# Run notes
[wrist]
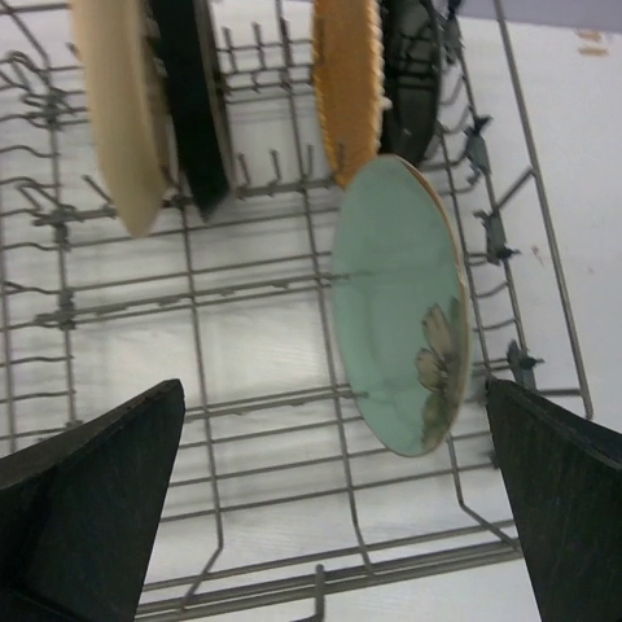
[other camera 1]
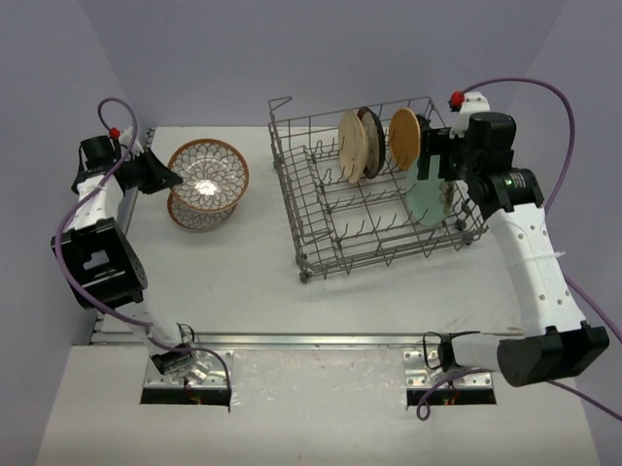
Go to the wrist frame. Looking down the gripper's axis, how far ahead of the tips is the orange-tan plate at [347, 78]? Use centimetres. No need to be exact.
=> 29 cm.
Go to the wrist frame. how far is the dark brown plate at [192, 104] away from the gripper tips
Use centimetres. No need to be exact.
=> 22 cm.
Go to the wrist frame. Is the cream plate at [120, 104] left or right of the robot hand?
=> Left.
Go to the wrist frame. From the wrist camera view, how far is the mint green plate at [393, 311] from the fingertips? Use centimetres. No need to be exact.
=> 22 cm.
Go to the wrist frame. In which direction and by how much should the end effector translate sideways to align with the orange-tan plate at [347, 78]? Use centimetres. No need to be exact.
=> Right 1 cm.
